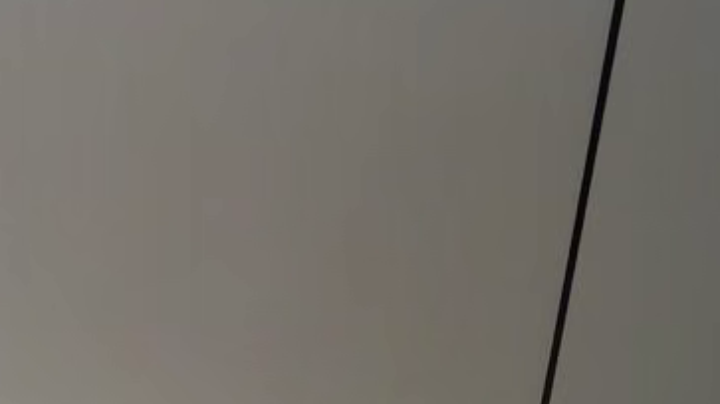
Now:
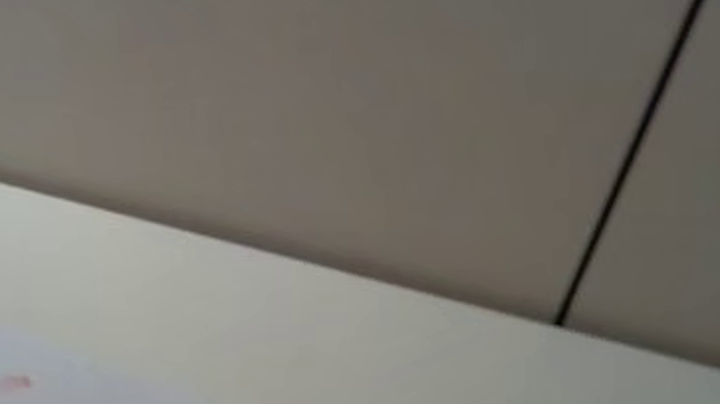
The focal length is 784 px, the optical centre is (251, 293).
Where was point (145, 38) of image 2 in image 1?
[150, 344]
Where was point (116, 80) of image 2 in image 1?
[127, 376]
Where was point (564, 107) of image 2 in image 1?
[479, 381]
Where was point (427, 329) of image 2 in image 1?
out of view
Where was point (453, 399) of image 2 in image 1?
out of view
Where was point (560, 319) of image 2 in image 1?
out of view
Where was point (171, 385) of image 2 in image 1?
out of view
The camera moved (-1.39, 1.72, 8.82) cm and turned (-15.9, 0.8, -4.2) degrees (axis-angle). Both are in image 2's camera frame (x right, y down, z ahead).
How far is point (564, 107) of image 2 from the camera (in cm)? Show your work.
Match in image 1: (479, 381)
Lens distortion: small
Without the rotation = (479, 381) rotated by (15.9, -0.8, 4.2) degrees = (469, 178)
Parallax in x = 469 - 564 = -95 px
Pixels from centre = 469 - 251 = 218 px
Depth = (focal length * move right - pixels from centre * move ahead) / parallax = (784 * (-1.39) - 218 * 8.82) / (-95) = (-1089.76 - 1922.76) / (-95) = -3012.52 / (-95) = 31.7 cm
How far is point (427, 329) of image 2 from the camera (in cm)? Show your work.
Match in image 1: out of view, so can't triangulate
Depth by eye: about 36.3 cm
